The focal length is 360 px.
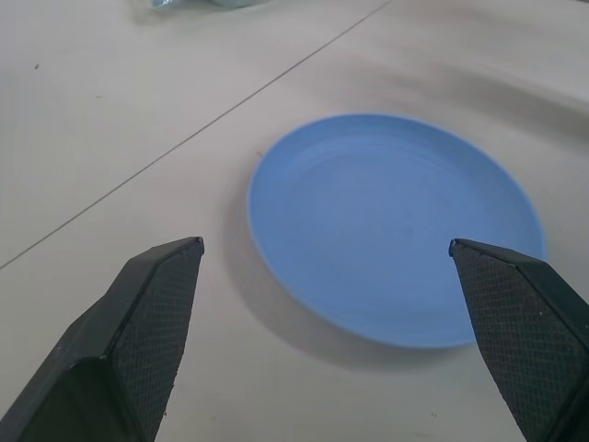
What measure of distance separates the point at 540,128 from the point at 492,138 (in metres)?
0.057

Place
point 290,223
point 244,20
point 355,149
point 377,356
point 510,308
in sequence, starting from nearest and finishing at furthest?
1. point 510,308
2. point 377,356
3. point 290,223
4. point 355,149
5. point 244,20

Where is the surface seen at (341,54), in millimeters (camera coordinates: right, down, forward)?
(51, -185, 402)

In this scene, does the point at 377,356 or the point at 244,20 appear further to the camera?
the point at 244,20

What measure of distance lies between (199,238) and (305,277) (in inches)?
4.53

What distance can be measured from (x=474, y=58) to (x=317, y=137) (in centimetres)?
26.0

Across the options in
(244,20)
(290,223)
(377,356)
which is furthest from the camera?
(244,20)

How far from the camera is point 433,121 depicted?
33.4 cm

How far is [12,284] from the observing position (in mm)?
212

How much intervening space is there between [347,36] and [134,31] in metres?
0.243

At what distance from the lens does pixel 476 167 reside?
10.69 inches

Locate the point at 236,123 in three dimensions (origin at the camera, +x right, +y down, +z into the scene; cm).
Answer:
(-5.1, -8.4, 31.3)

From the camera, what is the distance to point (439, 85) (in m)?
0.375

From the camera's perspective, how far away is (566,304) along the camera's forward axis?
65 millimetres

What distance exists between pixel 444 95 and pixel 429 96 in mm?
17

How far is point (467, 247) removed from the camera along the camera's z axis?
3.77 inches

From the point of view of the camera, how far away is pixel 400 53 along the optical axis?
1.354ft

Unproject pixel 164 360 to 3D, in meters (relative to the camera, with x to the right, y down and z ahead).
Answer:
(-0.027, 0.029, 0.074)

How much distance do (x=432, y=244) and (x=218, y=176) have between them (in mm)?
158

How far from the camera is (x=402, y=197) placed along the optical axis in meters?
0.262

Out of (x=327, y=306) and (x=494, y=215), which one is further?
(x=494, y=215)

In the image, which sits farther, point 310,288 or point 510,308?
point 310,288

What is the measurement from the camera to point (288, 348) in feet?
0.626
